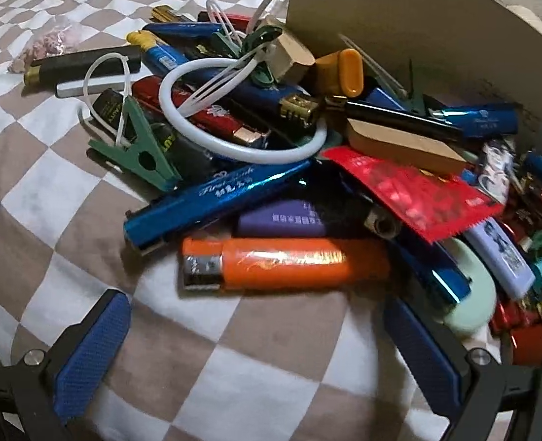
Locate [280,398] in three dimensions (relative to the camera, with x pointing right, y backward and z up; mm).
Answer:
(4, -93, -62)

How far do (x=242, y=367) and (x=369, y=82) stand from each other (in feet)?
0.546

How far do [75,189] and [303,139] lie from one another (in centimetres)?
10.8

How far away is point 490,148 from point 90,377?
238 mm

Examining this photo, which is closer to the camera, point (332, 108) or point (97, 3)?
point (332, 108)

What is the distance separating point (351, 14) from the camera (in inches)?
6.42

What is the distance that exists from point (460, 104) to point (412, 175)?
0.364 ft

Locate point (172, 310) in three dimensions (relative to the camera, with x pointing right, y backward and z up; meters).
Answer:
(-0.035, -0.102, -0.033)

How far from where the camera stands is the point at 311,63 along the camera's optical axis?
146 millimetres

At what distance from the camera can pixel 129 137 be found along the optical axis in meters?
0.127

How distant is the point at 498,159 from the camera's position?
154mm

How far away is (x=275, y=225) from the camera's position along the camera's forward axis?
0.122 metres

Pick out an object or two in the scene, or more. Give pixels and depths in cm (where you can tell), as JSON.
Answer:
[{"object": "orange lighter", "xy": [283, 262], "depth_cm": 11.0}, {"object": "white ring", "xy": [239, 114]}]

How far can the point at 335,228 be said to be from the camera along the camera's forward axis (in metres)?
0.126

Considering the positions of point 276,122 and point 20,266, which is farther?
point 276,122

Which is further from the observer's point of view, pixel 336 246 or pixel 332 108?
pixel 332 108

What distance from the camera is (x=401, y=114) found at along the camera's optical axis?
14.1 centimetres

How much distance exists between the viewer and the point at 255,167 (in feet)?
0.403
